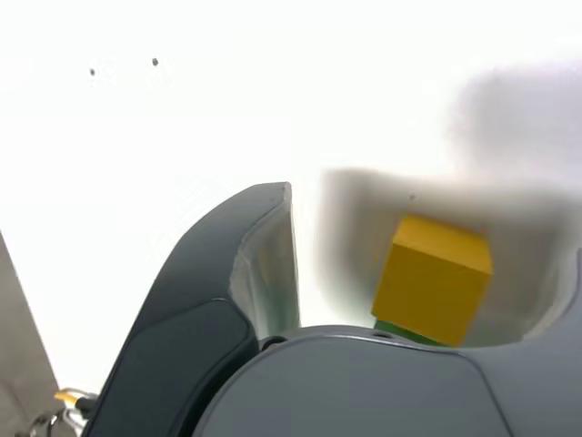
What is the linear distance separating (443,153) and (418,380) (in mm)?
140

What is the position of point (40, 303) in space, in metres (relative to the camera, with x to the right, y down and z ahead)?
(-0.276, 0.094, 0.392)

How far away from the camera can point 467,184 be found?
17.0cm

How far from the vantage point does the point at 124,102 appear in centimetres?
24.3

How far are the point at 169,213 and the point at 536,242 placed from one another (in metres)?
0.225

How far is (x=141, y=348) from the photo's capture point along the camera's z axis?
0.220 feet

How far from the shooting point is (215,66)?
0.204 meters

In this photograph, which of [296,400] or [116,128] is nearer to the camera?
[296,400]

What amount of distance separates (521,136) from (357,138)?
0.239 ft

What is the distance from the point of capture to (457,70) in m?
0.155

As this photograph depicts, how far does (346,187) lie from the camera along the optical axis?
19.6cm

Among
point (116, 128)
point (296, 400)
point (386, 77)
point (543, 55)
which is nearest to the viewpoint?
point (296, 400)

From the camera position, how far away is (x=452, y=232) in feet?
0.573

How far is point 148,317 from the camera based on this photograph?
0.239 feet

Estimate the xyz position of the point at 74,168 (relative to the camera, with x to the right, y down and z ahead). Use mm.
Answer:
(-177, -41, 290)

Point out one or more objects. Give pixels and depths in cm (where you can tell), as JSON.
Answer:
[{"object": "green cube", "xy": [405, 332]}, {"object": "yellow cube", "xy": [435, 278], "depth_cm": 15.1}]

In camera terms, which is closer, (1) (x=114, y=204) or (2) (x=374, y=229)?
(2) (x=374, y=229)

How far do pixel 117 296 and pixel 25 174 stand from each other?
140 mm
